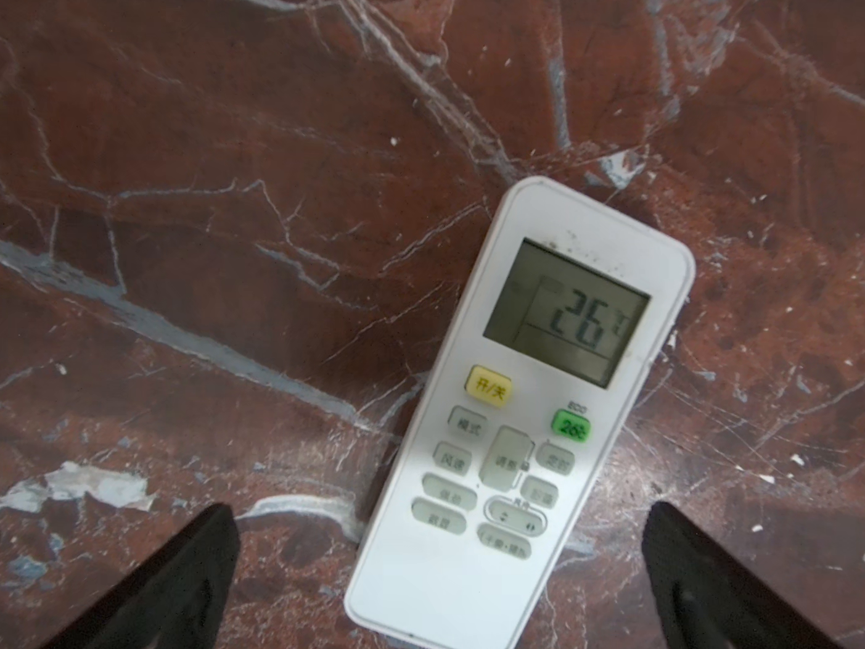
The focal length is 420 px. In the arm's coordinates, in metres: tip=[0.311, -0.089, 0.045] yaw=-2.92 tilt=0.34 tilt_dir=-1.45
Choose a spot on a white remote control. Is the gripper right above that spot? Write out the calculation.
White remote control: pixel (579, 282)
Going straight down, the gripper lands at: (433, 477)
Error right in the picture ~ 0.039 m
Error up in the picture ~ 0.051 m
Picture right, in the arm's axes = (cos(yaw), sin(yaw)) = (cos(-2.92), sin(-2.92)) = (-0.976, -0.220)
Picture up, in the arm's axes = (-sin(yaw), cos(yaw)) = (0.220, -0.976)
Move = error right * picture right + error up * picture up = 0.039 * (-0.976, -0.220) + 0.051 * (0.220, -0.976) = (-0.027, -0.058) m
Goal = tip + move = (0.311, -0.089) + (-0.027, -0.058) = (0.284, -0.147) m
Length of the move = sqrt((-0.027)**2 + (-0.058)**2) = 0.064 m
Lined up (within 0.02 m)? 0.064 >= 0.02, so no
